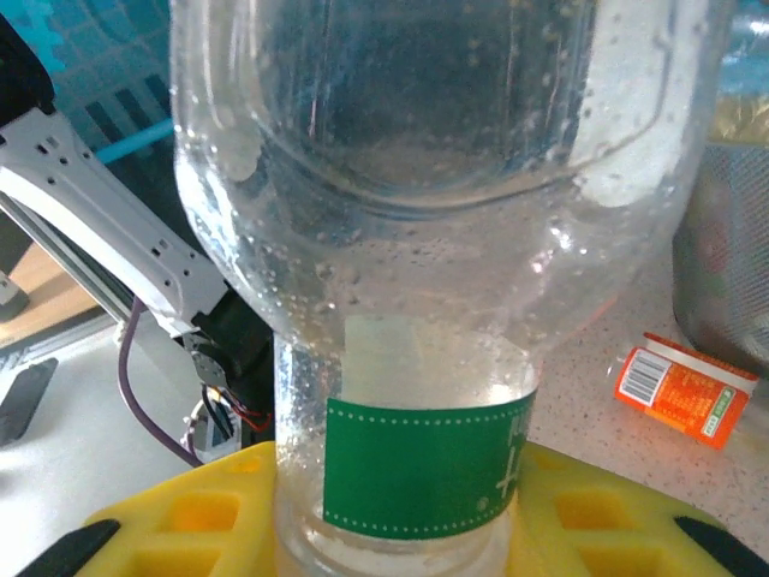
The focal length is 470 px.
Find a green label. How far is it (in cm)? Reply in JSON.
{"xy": [410, 474], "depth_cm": 6.1}
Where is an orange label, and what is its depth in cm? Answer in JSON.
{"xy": [674, 393], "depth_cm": 32.5}
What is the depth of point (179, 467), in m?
0.499
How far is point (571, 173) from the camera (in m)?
0.067
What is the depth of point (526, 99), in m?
0.064
